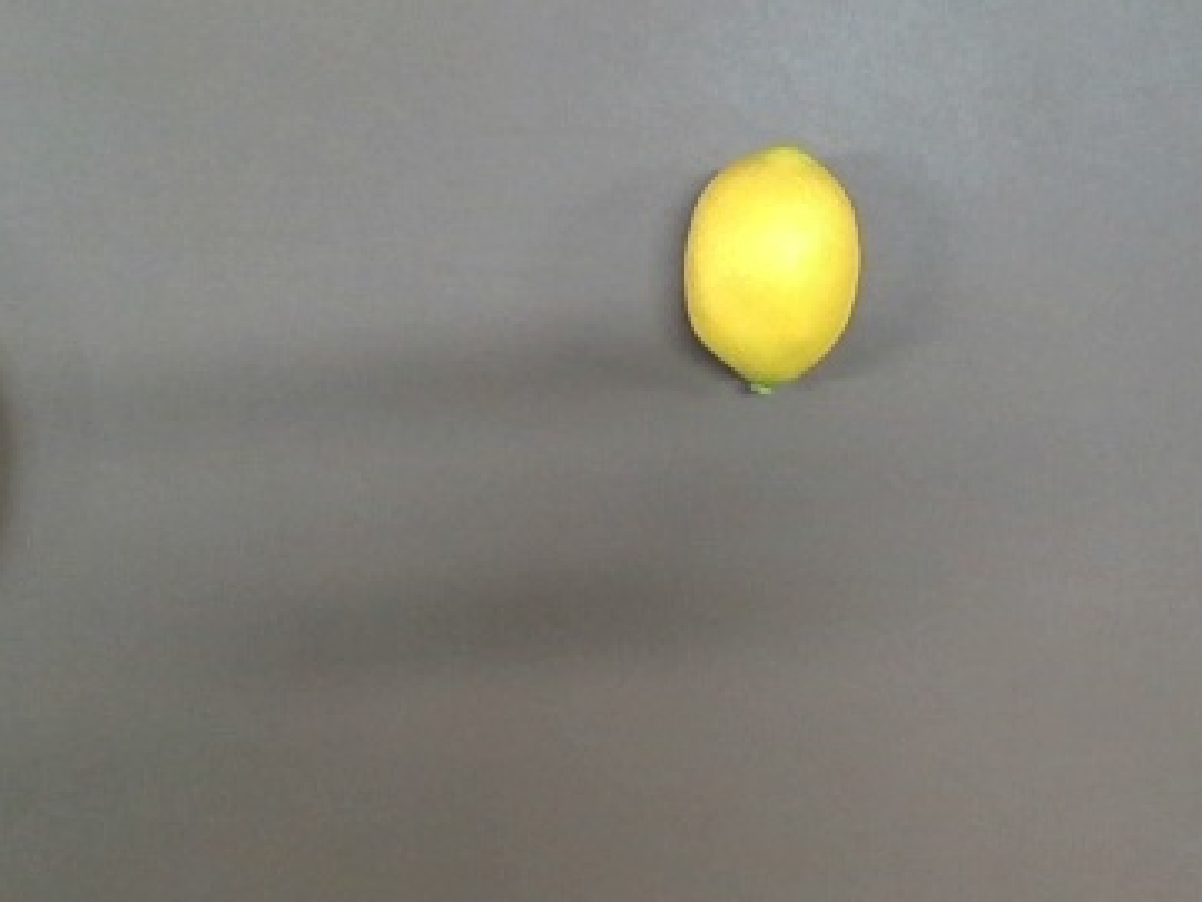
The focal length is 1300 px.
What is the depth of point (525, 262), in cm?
51.1
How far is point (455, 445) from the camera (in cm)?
52.7
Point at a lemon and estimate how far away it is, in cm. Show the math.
Position in the image: (769, 242)
Edges: (772, 148), (772, 385)
Apparent size = 385 - 148 = 237 px
Real size ~ 8.7 cm
Depth = focal length * real size / apparent size = 1300 * 8.7 / 237 = 47.7 cm
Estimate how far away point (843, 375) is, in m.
0.522
